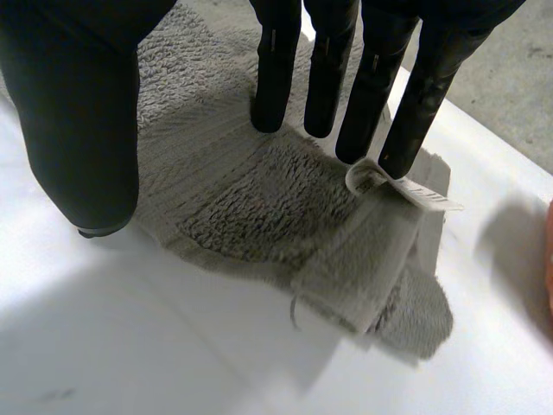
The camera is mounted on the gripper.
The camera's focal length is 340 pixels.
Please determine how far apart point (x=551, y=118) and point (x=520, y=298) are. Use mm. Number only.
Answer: 399
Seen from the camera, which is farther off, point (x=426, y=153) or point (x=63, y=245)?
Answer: point (x=426, y=153)
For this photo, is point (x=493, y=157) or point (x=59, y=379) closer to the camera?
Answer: point (x=59, y=379)
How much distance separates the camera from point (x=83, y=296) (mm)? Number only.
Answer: 93
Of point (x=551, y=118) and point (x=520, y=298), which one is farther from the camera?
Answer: point (x=551, y=118)
